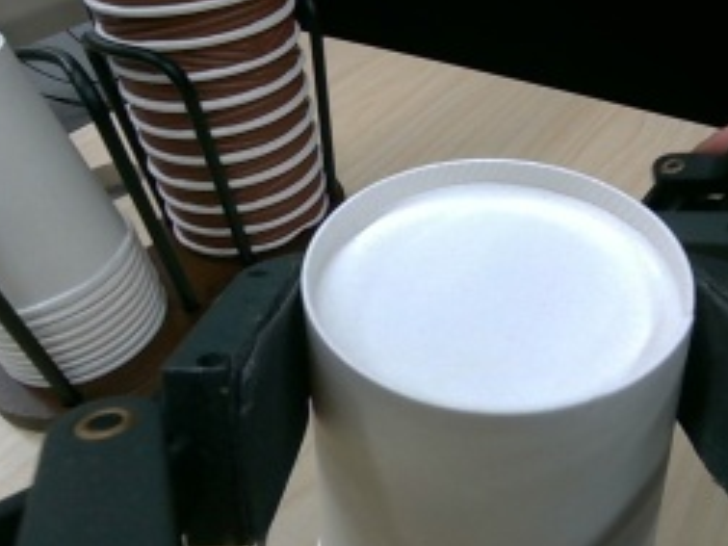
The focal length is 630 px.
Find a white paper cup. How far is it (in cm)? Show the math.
Position in the image: (501, 287)
Opposite edges: (313, 378), (680, 378)
Apparent span = 680 - 313 = 367 px
Actual span ≈ 4.8 cm
Distance = focal length · actual span / apparent span = 630 · 4.8 / 367 = 8.2 cm
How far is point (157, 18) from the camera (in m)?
0.248
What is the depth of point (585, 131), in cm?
42.4
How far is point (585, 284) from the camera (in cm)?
8.8
